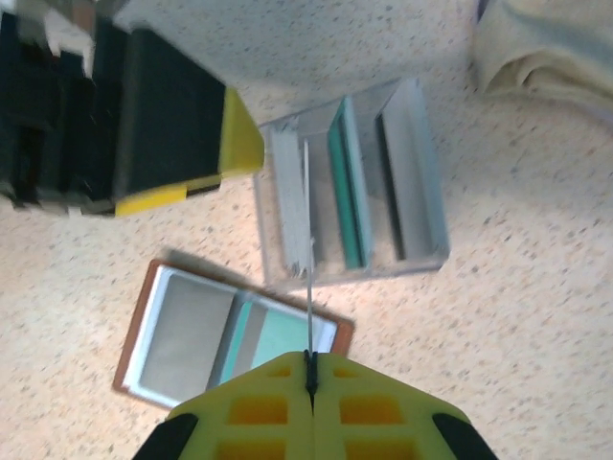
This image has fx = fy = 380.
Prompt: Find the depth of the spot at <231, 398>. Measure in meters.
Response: 0.069

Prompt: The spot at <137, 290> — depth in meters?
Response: 0.302

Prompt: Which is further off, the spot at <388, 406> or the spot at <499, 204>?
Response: spot at <499, 204>

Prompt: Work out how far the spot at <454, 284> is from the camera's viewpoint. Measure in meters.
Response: 0.241

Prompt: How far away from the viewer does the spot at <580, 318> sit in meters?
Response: 0.221

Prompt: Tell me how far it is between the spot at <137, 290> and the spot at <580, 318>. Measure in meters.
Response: 0.311

